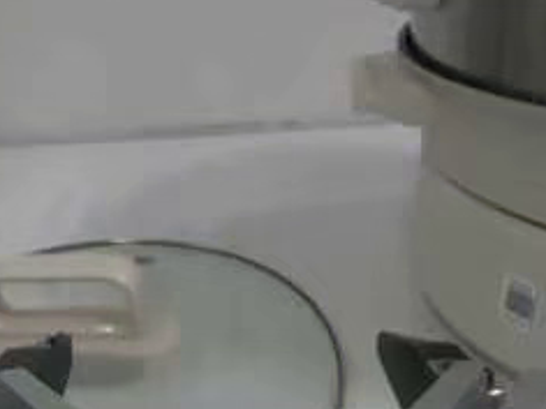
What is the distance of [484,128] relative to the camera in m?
0.34

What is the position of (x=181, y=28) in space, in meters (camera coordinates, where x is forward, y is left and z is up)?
(0.696, 0.086, 0.163)

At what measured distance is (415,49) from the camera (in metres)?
0.39

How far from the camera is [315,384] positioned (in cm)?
39.1

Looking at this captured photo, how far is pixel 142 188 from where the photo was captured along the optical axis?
62.5cm

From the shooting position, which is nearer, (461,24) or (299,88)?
(461,24)

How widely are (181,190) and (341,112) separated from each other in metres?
0.19

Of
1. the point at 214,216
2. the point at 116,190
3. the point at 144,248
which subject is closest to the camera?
the point at 144,248

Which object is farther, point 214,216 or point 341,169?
point 341,169

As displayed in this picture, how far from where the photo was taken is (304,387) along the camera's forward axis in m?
0.39

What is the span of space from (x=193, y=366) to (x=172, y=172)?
0.898ft

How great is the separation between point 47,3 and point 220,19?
0.16m

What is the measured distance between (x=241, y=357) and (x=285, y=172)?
25.4cm

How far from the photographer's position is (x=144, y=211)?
1.933 ft

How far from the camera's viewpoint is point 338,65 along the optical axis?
71.2 cm

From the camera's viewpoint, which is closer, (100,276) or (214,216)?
(100,276)

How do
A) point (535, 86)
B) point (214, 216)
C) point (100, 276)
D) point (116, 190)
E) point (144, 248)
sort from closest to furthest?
point (535, 86), point (100, 276), point (144, 248), point (214, 216), point (116, 190)

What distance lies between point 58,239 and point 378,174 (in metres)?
0.26

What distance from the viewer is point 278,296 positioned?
0.46 m

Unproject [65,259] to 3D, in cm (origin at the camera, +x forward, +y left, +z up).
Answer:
(37.8, 10.5, -2.8)

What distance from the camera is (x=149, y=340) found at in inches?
15.17

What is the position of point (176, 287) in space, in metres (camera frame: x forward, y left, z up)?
(0.479, 0.062, -0.052)

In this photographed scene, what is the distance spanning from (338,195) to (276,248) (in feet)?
0.31
